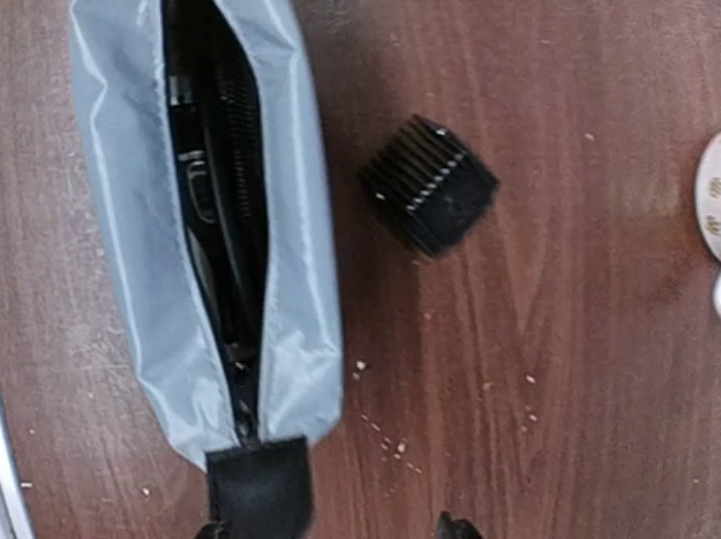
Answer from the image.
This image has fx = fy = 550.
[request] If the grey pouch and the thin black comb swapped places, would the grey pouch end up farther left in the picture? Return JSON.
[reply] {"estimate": "no"}
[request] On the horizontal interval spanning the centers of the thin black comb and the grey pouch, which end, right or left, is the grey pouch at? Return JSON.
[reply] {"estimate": "left"}
